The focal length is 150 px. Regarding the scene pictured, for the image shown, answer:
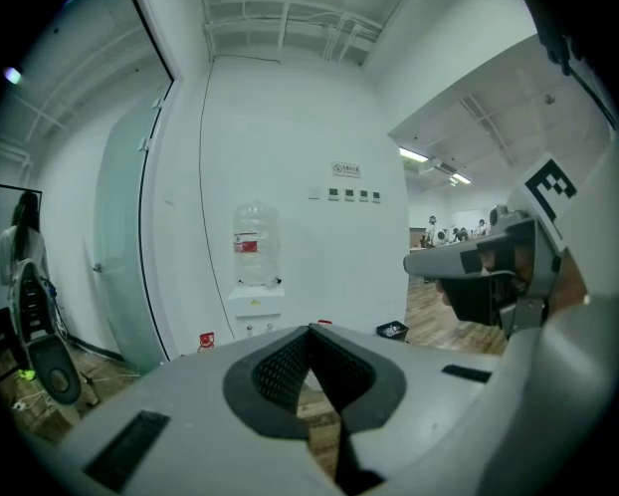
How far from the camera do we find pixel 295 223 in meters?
1.037

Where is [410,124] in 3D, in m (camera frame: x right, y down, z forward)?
(0.965, -1.183, 1.038)

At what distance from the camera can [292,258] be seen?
1038mm

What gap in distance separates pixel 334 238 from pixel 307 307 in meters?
0.558

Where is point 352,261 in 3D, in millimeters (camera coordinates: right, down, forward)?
(343, 106, 1159)

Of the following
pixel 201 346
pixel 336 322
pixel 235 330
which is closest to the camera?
pixel 201 346

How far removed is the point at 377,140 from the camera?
1201 millimetres

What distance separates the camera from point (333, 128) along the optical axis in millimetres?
1081

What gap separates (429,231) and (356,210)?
4.704 meters

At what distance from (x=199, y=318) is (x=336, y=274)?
1067 mm

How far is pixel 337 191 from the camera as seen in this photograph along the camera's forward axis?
110.9 cm

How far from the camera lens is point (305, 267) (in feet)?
3.491

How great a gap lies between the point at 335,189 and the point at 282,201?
42.4cm

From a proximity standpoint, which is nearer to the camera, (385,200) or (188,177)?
(188,177)

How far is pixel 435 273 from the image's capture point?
0.124m

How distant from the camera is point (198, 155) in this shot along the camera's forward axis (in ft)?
2.703

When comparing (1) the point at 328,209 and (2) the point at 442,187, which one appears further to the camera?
(2) the point at 442,187

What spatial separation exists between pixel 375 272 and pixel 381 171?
913 mm

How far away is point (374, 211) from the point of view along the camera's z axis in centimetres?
120.1

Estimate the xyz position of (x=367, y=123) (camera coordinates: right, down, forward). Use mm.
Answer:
(568, -1227, 1169)

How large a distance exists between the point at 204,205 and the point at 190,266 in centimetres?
41.8

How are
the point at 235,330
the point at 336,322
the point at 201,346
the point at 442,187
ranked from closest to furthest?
the point at 201,346 < the point at 235,330 < the point at 336,322 < the point at 442,187

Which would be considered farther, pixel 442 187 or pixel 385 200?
pixel 442 187
